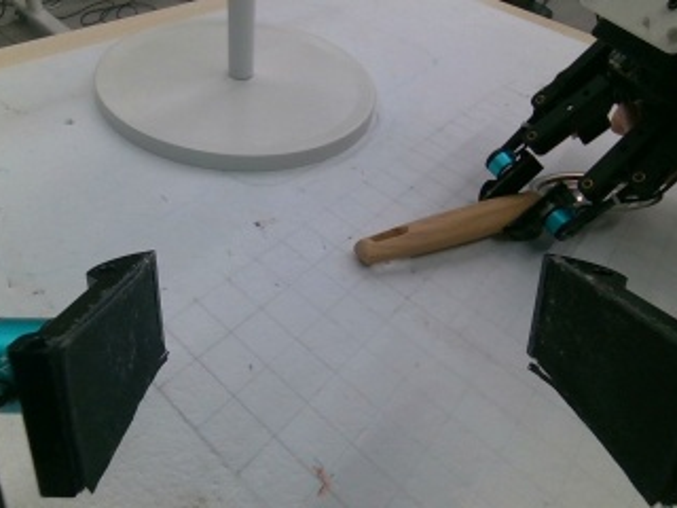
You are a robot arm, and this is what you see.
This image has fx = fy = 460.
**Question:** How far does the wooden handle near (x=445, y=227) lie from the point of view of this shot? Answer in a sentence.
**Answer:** Relative to the camera, the wooden handle near (x=445, y=227) sits at a depth of 10.1 inches.

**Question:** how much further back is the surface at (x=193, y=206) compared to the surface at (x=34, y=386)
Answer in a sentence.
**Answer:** The extra depth of the surface at (x=193, y=206) over the surface at (x=34, y=386) is 7.8 inches.

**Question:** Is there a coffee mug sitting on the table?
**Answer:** No, there isn't.

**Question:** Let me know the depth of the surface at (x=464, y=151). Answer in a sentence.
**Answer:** The depth of the surface at (x=464, y=151) is 13.5 inches.

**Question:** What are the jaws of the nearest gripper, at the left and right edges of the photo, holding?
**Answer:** Nothing, they are open and empty.

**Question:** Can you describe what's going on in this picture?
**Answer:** The view looks between two dark gripper jaws onto a white tabletop marked with faint grid lines. On the right, another black robotic gripper with teal parts is at a utensil with a wooden handle and some shiny metal. A round, pale base with an upright pole stands toward the back of the table.

